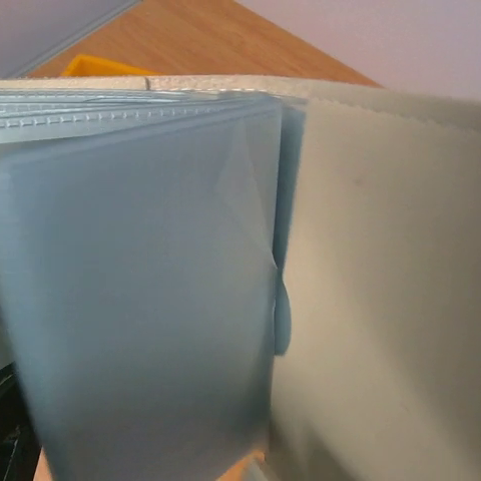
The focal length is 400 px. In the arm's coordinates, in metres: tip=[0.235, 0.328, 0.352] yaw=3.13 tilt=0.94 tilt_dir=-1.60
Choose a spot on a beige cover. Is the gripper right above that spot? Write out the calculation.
Beige cover: pixel (397, 370)
Spot straight below the gripper: (195, 377)
Gap right in the image: about 0.037 m
Gap up in the image: about -0.003 m
Image right, in the arm's axes = (cos(yaw), sin(yaw)) = (cos(3.13), sin(3.13)) = (-1.000, 0.012)
Image up, in the arm's axes = (-sin(yaw), cos(yaw)) = (-0.012, -1.000)
Move = gap right * image right + gap up * image up = 0.037 * (-1.000, 0.012) + (-0.003) * (-0.012, -1.000) = (-0.037, 0.003) m
Goal = tip + move = (0.235, 0.328) + (-0.037, 0.003) = (0.198, 0.331) m
Length of the move = sqrt((-0.037)^2 + 0.003^2) = 0.037 m
Lined up (within 0.02 m)? 0.037 >= 0.02, so no
